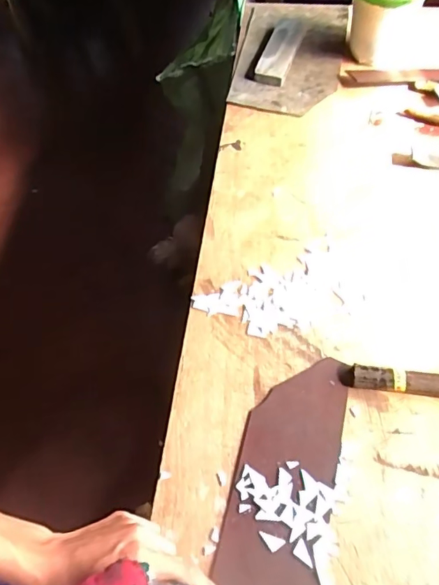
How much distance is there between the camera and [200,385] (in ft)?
1.880

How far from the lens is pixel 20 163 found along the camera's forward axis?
1840mm

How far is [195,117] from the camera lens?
42.67 inches

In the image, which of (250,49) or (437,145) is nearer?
(437,145)

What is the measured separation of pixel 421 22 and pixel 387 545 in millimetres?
762

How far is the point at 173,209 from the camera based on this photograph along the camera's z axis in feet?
4.370

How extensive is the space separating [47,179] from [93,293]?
544 millimetres

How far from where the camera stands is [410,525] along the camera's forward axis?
490mm

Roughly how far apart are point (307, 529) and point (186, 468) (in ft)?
0.436

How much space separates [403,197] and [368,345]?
0.221m

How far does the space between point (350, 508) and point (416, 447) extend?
94mm

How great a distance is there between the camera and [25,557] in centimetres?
38.0

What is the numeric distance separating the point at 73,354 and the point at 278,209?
0.971 m

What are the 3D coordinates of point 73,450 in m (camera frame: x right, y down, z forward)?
(-0.405, 0.437, 1.397)

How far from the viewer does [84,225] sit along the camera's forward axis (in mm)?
1647

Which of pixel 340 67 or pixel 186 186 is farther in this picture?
pixel 186 186

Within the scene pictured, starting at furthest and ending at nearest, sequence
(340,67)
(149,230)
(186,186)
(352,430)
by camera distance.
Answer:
1. (149,230)
2. (186,186)
3. (340,67)
4. (352,430)

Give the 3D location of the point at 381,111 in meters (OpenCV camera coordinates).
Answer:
(0.243, -0.272, 0.730)

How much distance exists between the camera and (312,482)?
512mm

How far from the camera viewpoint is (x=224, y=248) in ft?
2.151

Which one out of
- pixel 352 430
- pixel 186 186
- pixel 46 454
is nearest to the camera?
pixel 352 430

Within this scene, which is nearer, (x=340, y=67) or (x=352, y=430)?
(x=352, y=430)

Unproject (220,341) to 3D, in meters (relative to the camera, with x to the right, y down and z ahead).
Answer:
(0.001, 0.058, 0.598)
